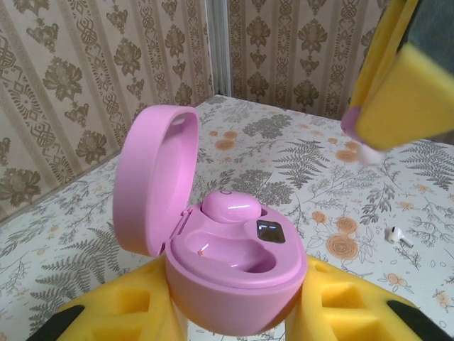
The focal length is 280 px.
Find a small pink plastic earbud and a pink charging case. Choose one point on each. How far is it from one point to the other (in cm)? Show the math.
Small pink plastic earbud: at (224, 206), depth ≈ 9.2 cm
Pink charging case: at (235, 253), depth ≈ 7.8 cm
Gap in the image plane ≈ 1.2 cm
Depth gap = 9.2 - 7.8 = 1.4 cm
Total distance = √(gap in the image plane² + depth gap²) = √(1.2² + 1.4²) = 1.8 cm
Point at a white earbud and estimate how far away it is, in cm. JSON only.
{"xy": [396, 236], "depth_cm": 35.5}
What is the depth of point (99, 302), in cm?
6.3
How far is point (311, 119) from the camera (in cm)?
63.9
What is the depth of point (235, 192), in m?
0.099
